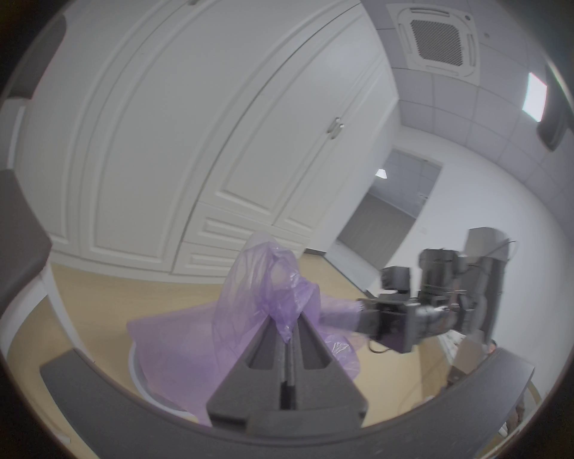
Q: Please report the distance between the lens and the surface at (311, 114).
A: approx. 0.57 m
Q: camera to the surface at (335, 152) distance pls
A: approx. 0.78 m
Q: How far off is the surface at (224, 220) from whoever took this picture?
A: approx. 0.62 m
